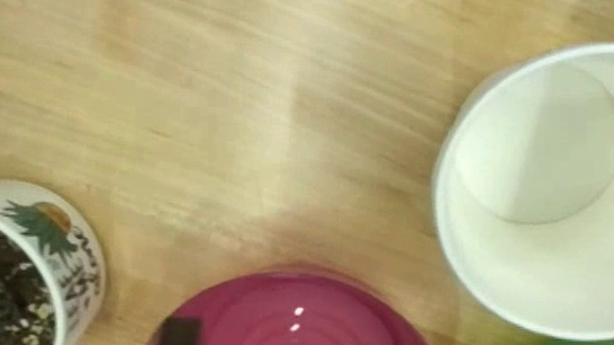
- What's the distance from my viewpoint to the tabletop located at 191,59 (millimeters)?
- That's 321 mm.
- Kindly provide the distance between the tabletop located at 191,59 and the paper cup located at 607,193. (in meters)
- It comes to 0.160 m.
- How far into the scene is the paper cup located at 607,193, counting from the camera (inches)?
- I'd estimate 11.5 in.
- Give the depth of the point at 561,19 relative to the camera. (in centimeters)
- It's about 30.0 cm away.
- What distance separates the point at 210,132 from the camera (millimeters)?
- Close to 324 mm.
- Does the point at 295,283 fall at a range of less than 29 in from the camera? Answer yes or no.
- yes
